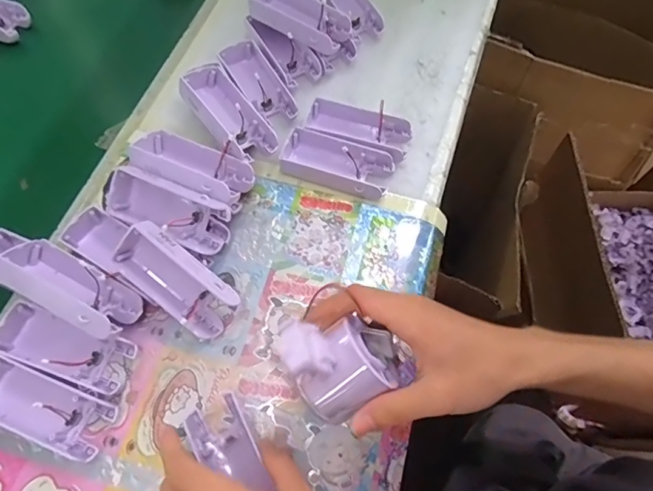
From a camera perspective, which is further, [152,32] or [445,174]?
[152,32]

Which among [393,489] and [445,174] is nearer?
[393,489]

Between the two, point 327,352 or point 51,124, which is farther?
point 51,124

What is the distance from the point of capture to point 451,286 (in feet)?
2.155

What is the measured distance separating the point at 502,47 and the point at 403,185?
1.424ft

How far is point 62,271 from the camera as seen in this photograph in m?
0.395

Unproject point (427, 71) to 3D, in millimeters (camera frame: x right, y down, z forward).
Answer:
(117, -202, 526)

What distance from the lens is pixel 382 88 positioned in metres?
0.518

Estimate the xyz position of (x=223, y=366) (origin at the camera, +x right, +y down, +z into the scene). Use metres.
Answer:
(-0.088, 0.103, 0.385)

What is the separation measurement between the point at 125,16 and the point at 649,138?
2.724ft

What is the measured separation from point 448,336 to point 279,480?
0.150 m

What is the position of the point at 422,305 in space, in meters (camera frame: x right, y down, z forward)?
(0.065, 0.041, 0.309)

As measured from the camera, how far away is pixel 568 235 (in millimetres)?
661

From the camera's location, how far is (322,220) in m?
0.445

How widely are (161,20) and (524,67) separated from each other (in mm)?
568

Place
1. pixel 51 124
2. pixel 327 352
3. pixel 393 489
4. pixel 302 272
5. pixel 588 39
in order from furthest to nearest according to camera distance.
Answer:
1. pixel 588 39
2. pixel 51 124
3. pixel 302 272
4. pixel 393 489
5. pixel 327 352

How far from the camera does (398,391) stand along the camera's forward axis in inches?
11.55

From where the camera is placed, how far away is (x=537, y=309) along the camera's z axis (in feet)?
2.419

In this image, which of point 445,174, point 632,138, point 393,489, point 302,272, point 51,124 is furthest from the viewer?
point 632,138

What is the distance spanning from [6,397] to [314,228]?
0.292 metres

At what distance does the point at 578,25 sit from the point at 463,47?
0.683m

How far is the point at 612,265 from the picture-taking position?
0.882 m

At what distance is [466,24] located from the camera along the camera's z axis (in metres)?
0.550
